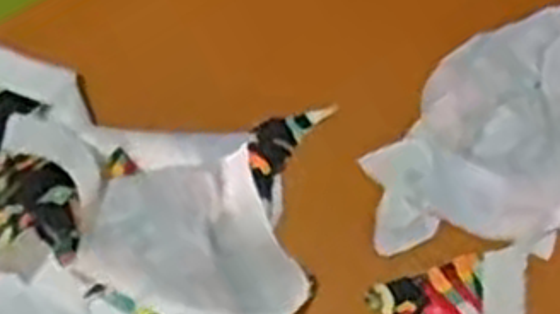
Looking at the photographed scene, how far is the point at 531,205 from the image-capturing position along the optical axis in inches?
22.75

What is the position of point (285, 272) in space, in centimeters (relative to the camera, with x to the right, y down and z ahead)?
(0.3, 5.4, 56.4)

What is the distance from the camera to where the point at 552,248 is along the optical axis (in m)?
0.57

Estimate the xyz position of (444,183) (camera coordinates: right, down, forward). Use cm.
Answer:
(8.0, 1.3, 58.4)

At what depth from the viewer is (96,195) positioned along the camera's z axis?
567 millimetres

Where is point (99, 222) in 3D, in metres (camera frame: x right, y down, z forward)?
(-0.081, 0.030, 0.559)

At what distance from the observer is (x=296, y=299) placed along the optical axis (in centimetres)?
55.4

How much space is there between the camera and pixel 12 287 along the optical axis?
22.68 inches

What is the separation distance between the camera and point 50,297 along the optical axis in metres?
0.57

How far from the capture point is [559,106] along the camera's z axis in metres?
0.60

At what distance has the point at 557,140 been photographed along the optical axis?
0.59 meters

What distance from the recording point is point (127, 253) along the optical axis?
54.4 centimetres

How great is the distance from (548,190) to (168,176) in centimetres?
18.3

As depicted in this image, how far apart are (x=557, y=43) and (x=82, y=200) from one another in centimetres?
24.8
